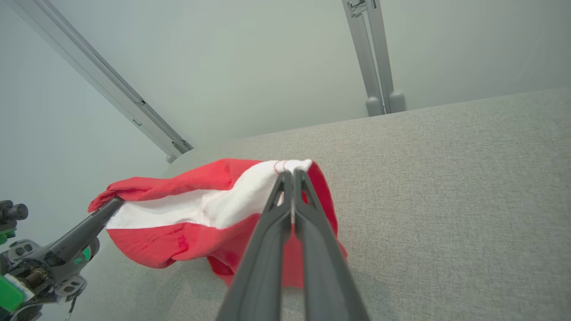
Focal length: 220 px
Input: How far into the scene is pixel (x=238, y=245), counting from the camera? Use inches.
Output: Pixel (x=238, y=245) sits about 6.5 in away.
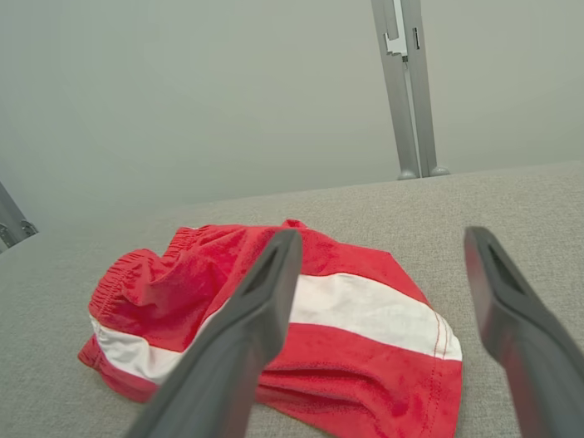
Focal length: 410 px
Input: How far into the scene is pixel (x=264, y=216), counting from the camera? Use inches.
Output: Pixel (x=264, y=216) sits about 20.1 in away.
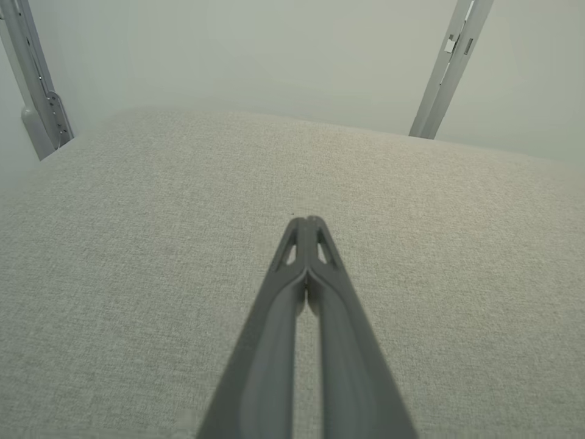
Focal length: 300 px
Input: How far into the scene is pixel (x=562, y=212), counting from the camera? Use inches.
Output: Pixel (x=562, y=212) sits about 13.5 in away.
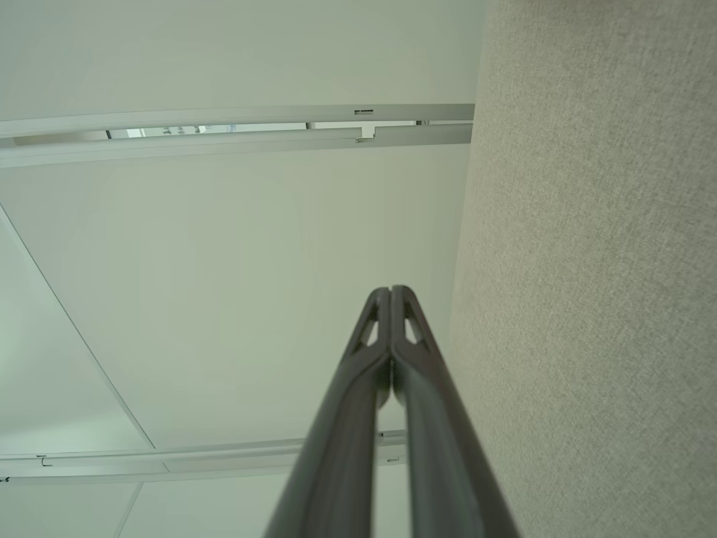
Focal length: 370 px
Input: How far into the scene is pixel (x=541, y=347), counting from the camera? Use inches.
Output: Pixel (x=541, y=347) sits about 10.1 in away.
